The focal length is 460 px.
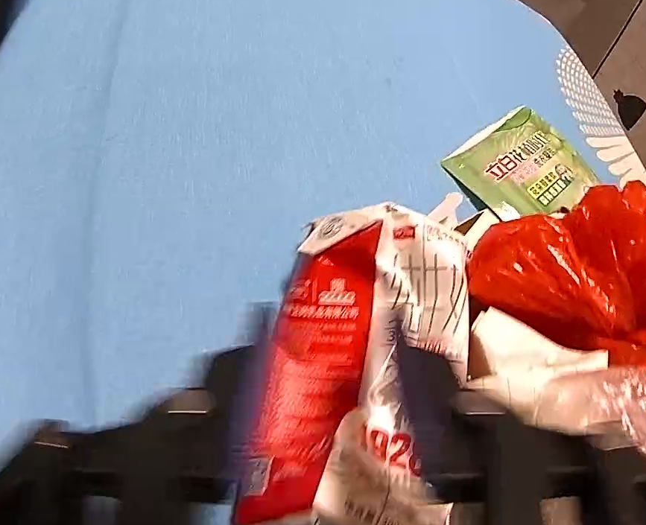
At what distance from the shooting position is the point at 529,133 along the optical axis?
0.838ft

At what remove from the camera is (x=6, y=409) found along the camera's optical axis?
12.2cm

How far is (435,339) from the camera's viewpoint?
11.5 centimetres

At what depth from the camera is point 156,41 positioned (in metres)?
0.210

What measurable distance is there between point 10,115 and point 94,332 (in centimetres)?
11.0

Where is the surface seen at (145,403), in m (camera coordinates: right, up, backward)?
(-0.059, -0.049, -0.141)

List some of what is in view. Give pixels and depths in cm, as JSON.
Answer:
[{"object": "blue table", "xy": [184, 133], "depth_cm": 19.1}, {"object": "red-and-white carton", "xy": [333, 386], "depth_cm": 11.8}]

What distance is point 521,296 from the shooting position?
144mm

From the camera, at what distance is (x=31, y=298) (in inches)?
5.53

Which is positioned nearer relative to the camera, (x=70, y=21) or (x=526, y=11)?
(x=70, y=21)

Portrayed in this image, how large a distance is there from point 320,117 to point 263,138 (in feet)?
0.117

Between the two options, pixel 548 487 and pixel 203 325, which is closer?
pixel 548 487

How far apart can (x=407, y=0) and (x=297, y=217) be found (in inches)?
9.00

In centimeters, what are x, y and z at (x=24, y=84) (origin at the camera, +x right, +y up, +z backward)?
(-14.5, 8.0, -17.3)

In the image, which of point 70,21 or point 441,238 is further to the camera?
point 70,21

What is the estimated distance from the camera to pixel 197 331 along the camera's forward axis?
0.519 feet

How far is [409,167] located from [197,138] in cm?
10.6

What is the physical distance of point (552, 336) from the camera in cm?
14.2
